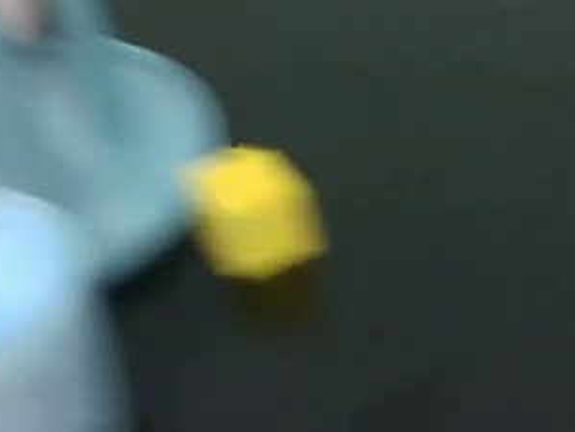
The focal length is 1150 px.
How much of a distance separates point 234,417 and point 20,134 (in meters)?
0.134

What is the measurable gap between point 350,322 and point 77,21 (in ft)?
0.547

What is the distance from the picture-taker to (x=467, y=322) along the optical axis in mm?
438

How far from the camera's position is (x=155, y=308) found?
459 mm

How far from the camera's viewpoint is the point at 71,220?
48.5cm

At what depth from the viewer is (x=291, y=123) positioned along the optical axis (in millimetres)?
531

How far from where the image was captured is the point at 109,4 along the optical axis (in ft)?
2.003

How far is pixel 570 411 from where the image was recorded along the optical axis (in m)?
0.405

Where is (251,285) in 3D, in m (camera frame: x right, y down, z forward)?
(-0.014, 0.028, 0.462)

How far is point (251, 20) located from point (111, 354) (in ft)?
0.715

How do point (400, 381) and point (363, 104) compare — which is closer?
point (400, 381)

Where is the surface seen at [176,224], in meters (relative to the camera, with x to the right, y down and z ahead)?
(-0.047, 0.004, 0.488)

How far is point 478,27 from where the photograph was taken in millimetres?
569

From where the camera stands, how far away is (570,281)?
1.464ft

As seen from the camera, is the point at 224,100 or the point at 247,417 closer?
the point at 247,417

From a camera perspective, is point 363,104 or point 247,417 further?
point 363,104

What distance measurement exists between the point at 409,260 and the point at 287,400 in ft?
0.263

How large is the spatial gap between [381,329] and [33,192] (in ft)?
0.484

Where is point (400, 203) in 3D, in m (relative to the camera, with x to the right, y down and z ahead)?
(0.048, -0.005, 0.486)

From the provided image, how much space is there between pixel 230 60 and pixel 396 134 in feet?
0.334

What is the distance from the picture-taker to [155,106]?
53.8 centimetres
